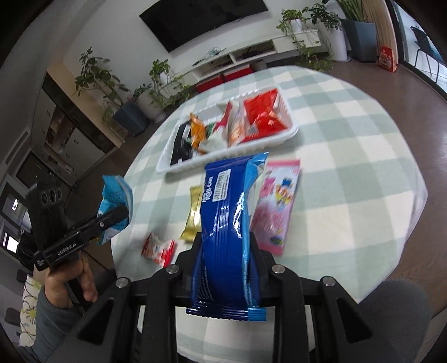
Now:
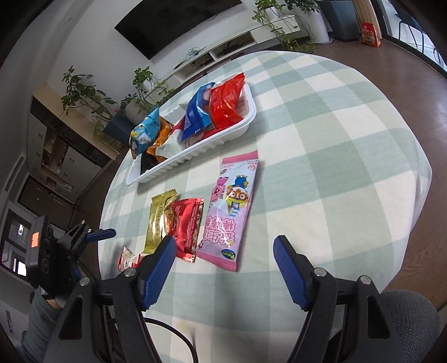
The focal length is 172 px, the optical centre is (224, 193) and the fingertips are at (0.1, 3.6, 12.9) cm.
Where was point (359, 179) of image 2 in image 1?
[374, 192]
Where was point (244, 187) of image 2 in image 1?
[290, 187]
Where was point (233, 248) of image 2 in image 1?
[280, 236]
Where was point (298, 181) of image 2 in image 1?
[330, 188]
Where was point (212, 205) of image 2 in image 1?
[263, 199]
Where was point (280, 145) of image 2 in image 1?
[315, 157]
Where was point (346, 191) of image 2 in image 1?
[365, 200]
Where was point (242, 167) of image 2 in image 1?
[287, 171]
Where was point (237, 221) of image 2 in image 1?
[284, 214]
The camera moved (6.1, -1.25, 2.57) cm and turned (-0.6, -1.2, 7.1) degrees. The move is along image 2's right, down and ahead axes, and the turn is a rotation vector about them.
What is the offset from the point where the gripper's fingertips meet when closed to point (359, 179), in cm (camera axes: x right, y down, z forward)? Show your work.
Same point in image 1: (374, 192)
Lens distortion: too large to triangulate
Depth ≈ 11.7 cm
Right of the camera ≈ 12.0 cm
Down from the camera ≈ -1.2 cm
From the fingertips = (right, down, depth) − fingertips = (12.0, -1.2, 11.7) − (0.1, 3.6, 12.9) = (11.9, -4.8, -1.2) cm
Would the fingertips close on that exact spot? no
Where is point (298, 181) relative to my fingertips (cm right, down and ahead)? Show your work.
Same point in image 1: (330, 188)
Lens distortion: too large to triangulate
Depth ≈ 15.2 cm
Right of the camera ≈ 7.0 cm
Down from the camera ≈ -1.1 cm
From the fingertips = (right, down, depth) − fingertips = (7.0, -1.1, 15.2) − (0.1, 3.6, 12.9) = (6.9, -4.7, 2.3) cm
Would the fingertips close on that exact spot? no
